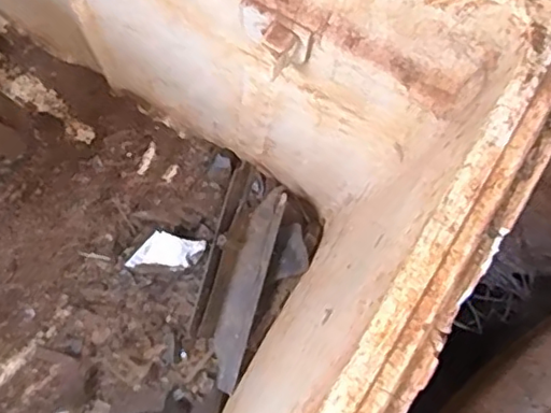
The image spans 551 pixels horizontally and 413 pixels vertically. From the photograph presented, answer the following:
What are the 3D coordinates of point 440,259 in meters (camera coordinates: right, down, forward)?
(0.058, 0.019, 0.232)

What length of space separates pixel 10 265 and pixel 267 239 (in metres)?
0.233

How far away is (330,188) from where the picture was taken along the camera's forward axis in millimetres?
536

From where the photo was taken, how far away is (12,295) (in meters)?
0.584

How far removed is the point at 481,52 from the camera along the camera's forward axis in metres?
0.283

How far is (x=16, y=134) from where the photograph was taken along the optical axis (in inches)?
20.59

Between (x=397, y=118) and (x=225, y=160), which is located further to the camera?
(x=225, y=160)

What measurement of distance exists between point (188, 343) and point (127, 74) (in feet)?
0.783

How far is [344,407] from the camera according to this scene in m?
0.221

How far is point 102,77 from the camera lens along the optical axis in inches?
24.46

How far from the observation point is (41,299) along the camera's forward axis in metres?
0.586

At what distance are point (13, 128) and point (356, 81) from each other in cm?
31.4

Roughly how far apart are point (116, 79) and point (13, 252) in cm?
18.2

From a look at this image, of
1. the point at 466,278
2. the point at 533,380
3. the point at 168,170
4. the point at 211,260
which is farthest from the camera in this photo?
the point at 168,170

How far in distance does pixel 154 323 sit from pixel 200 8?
11.80 inches

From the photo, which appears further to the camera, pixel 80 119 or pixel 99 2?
pixel 80 119

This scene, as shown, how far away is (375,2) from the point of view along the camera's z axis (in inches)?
11.51

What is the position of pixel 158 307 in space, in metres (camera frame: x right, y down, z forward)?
(-0.102, 0.088, 0.566)

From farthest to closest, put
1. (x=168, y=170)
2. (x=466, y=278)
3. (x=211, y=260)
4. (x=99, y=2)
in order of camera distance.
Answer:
(x=168, y=170), (x=211, y=260), (x=99, y=2), (x=466, y=278)

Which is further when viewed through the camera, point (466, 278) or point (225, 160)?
point (225, 160)

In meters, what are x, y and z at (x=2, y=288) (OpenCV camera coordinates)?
(-0.247, 0.075, 0.582)

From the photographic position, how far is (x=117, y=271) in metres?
0.581
